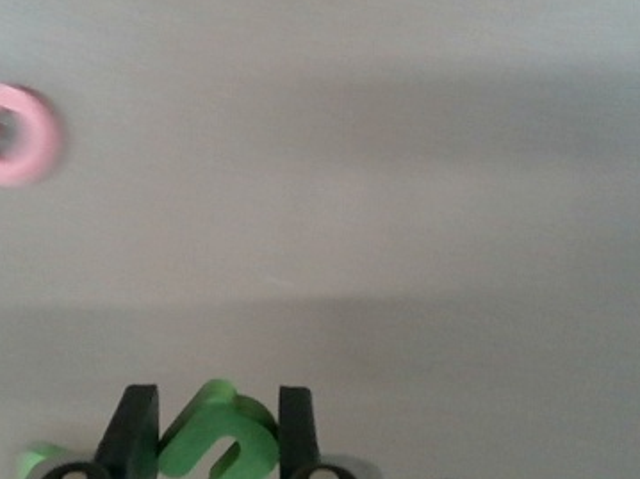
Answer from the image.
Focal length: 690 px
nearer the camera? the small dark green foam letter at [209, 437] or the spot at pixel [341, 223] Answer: small dark green foam letter at [209, 437]
